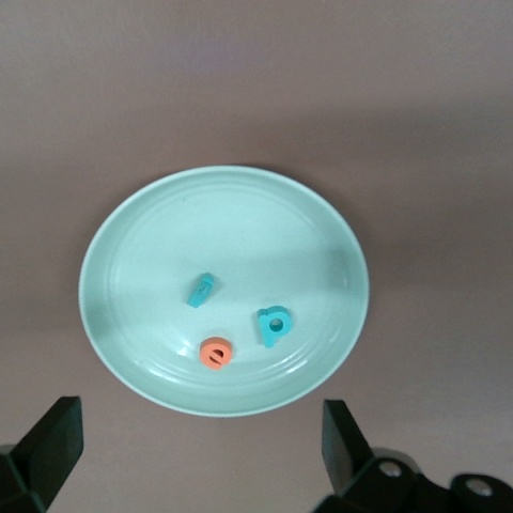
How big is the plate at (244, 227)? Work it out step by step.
Physical span ≈ 19.6 cm
Opposite edges: (79, 291), (368, 291)
Apparent span = 368 − 79 = 289 px
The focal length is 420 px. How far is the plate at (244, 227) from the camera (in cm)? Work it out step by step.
Depth = focal length × physical span / apparent span = 420 × 19.6 / 289 = 28.5 cm
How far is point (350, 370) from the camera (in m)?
0.342
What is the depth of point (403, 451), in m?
0.381
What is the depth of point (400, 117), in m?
0.260
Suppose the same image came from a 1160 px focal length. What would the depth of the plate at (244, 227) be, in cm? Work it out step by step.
Depth = focal length × physical span / apparent span = 1160 × 19.6 / 289 = 78.7 cm
